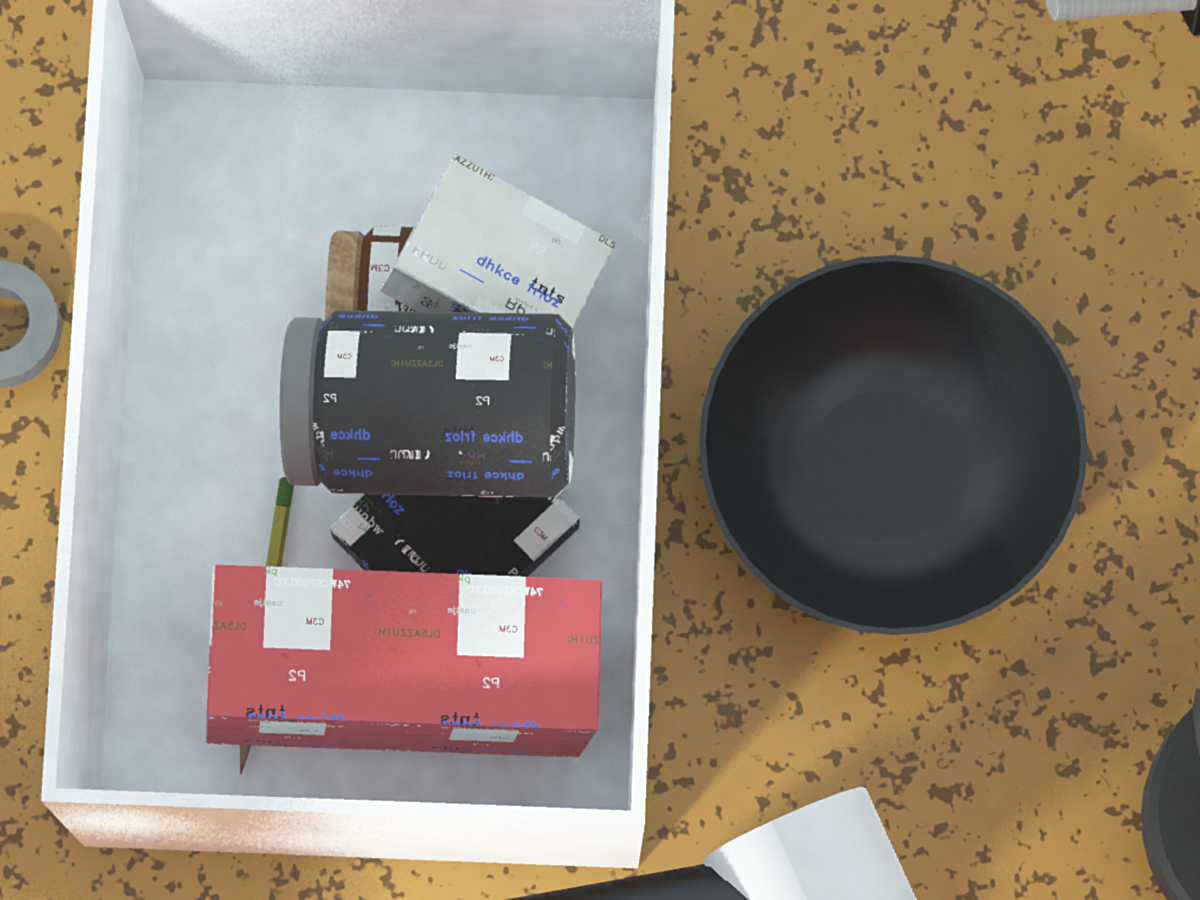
Question: Determine whether the jar located at x=429, y=403 or the surface at x=895, y=881 is closer to the camera.
A) the surface at x=895, y=881
B) the jar located at x=429, y=403
Answer: A) the surface at x=895, y=881

Question: What is the distance between the camera and the bowl located at x=893, y=445?
A) 1.07 m
B) 3.97 m
C) 2.06 m
D) 7.65 m
Answer: C) 2.06 m

Question: How far is the box located at x=495, y=251 from where the picture was taken?
A) 7.96 m
B) 1.97 m
C) 3.96 m
Answer: B) 1.97 m

Question: Find the distance between the surface at x=226, y=665 and the camera.
A) 3.63 m
B) 6.92 m
C) 1.91 m
Answer: C) 1.91 m

Question: How far apart are the bowl located at x=893, y=445 and the jar located at x=429, y=403 in real space, point to point?
A) 0.56 m
B) 0.28 m
Answer: B) 0.28 m

